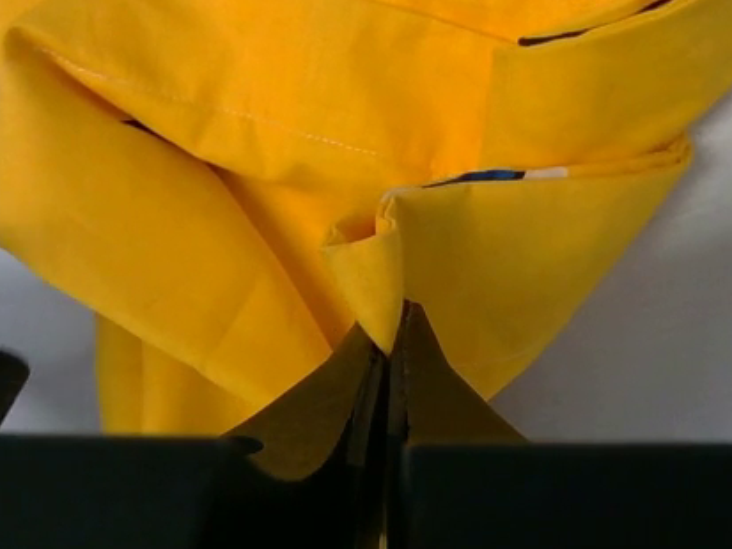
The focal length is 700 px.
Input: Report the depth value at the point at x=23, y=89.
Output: The depth is 8.2in.
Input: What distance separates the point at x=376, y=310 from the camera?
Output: I'd estimate 5.2in.
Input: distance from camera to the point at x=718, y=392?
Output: Estimated at 8.1in.
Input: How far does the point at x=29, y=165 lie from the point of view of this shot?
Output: Maybe 8.1in.
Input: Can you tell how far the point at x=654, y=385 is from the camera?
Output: Approximately 8.4in.
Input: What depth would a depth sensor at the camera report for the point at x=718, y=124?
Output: It's roughly 7.3in from the lens.
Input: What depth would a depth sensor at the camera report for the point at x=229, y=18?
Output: 8.4in, roughly.
